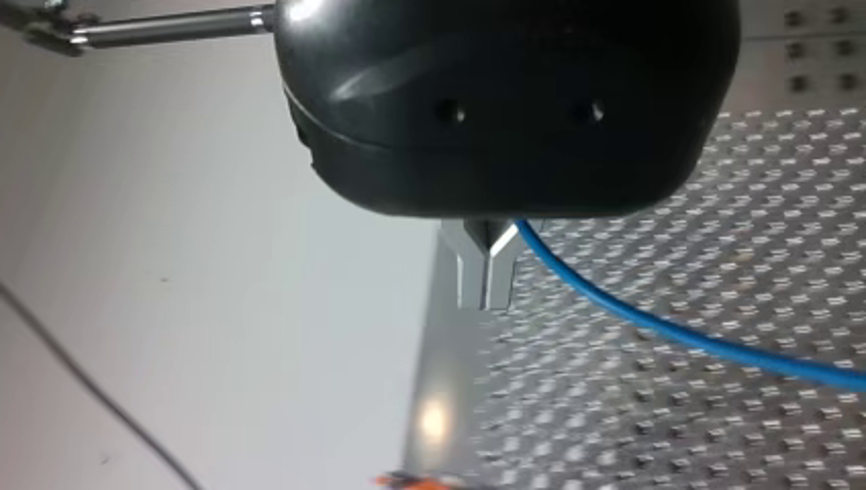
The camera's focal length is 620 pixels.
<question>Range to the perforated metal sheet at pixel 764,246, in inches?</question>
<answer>15.9</answer>
